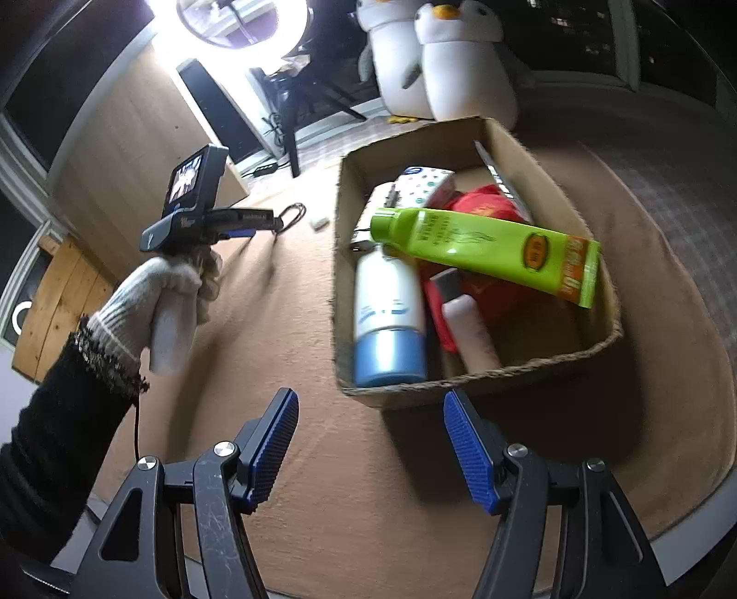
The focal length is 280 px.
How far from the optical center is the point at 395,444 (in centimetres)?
18.6

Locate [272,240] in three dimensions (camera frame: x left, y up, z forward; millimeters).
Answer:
(130, 106, 353)

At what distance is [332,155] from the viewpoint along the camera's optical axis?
0.421 metres

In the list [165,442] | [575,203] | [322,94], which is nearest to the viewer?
[575,203]

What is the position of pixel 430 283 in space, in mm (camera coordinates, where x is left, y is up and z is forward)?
(-40, 25, 185)

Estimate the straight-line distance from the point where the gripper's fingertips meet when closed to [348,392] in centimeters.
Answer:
2.1

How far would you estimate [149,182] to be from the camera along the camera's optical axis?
1.340 feet

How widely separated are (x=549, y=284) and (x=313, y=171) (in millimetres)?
405

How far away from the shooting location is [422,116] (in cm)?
37.6

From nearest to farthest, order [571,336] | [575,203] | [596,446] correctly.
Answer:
[596,446] < [571,336] < [575,203]

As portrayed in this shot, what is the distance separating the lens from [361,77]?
0.363 m

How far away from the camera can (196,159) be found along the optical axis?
0.740 ft

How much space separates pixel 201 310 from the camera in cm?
27.0

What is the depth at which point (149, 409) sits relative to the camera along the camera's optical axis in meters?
0.310

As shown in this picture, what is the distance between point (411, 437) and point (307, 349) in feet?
0.398

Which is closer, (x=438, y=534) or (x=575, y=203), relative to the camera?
(x=438, y=534)

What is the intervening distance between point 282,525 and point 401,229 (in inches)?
9.70

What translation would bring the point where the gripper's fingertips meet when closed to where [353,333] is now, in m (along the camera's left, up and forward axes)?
(0.012, 0.028, 0.055)

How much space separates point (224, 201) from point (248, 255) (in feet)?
0.707

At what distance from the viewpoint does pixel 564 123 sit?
0.273 meters

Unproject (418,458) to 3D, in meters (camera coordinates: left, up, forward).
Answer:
(-0.033, -0.093, 0.175)

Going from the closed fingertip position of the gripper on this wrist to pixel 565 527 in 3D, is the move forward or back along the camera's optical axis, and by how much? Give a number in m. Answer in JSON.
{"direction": "back", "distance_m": 0.077}

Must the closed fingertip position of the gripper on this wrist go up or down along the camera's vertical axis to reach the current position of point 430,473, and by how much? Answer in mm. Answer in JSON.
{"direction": "down", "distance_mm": 65}

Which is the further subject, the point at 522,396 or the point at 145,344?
the point at 145,344

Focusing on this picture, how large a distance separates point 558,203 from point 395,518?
0.818 feet

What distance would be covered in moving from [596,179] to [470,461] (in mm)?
328

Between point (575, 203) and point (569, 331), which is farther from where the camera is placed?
point (575, 203)
